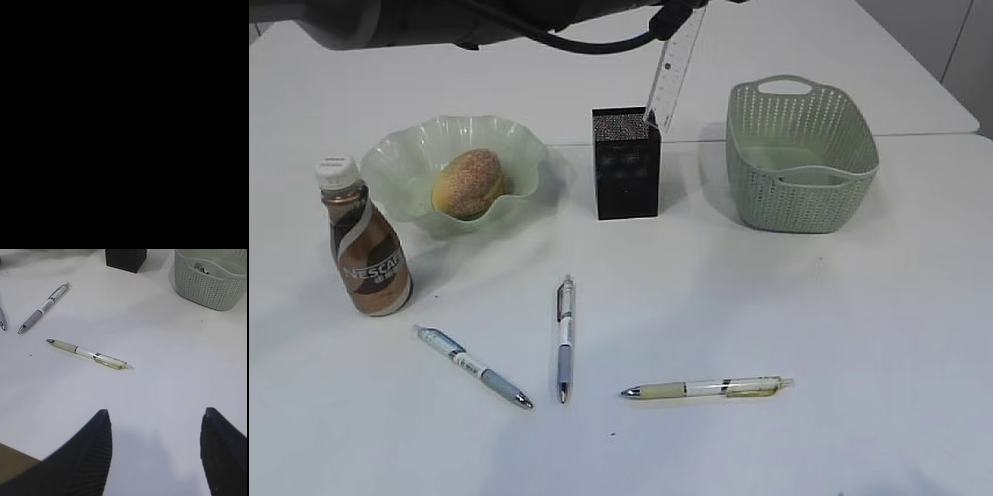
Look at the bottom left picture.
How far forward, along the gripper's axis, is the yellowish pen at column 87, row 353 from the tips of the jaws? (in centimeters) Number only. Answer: 27.8
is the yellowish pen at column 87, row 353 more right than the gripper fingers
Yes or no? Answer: No.
